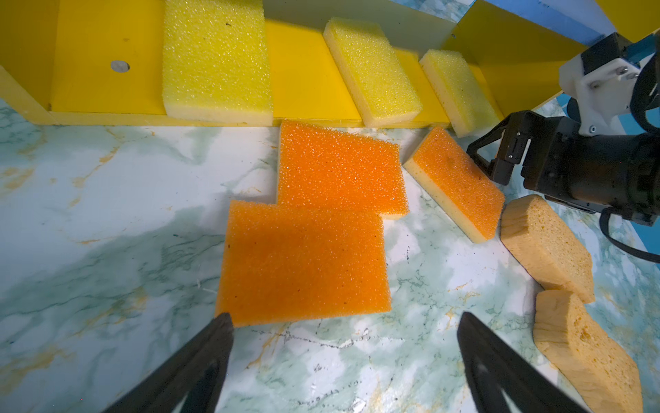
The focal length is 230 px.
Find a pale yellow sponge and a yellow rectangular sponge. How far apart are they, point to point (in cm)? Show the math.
Pale yellow sponge: pixel (216, 67), depth ≈ 16.6 cm
Yellow rectangular sponge: pixel (587, 356), depth ≈ 22.3 cm
Gap across the image ≈ 40.2 cm
Depth gap = 22.3 - 16.6 = 5.7 cm
Total distance = √(gap across the image² + depth gap²) = √(40.2² + 5.7²) = 40.6 cm
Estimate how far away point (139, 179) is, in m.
0.152
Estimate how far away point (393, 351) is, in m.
0.183
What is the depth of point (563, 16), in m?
0.181
